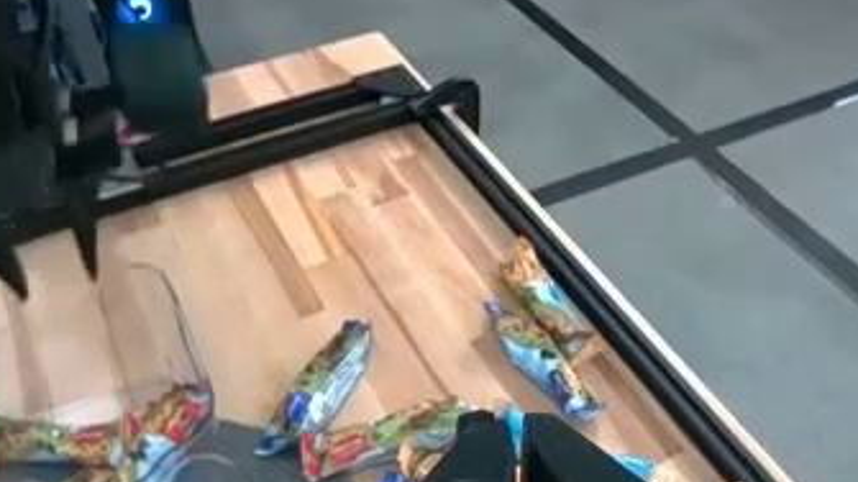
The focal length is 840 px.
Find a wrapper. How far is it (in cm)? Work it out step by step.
Pixel: (331, 375)
Edge pixels: (276, 453), (366, 324)
Span in pixels = sqrt((366 - 276)**2 + (453 - 324)**2) = 157 px
Physical span ~ 12.1 cm
Distance = focal length * physical span / span in pixels = 840 * 12.1 / 157 = 64.7 cm
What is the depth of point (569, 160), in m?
2.21
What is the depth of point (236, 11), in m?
2.77
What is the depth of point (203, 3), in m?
2.79
